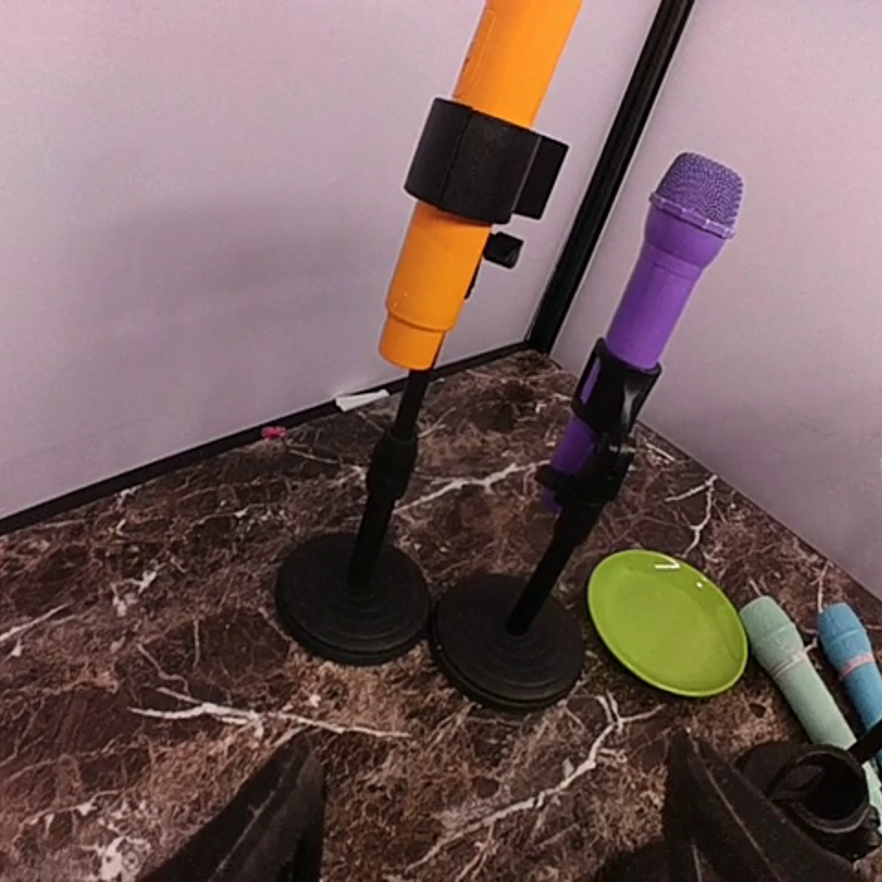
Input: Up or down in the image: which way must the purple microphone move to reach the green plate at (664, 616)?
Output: down
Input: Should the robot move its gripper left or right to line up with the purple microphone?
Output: right
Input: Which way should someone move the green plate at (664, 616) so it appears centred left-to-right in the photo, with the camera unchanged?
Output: left
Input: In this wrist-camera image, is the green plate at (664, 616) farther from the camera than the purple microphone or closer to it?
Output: farther
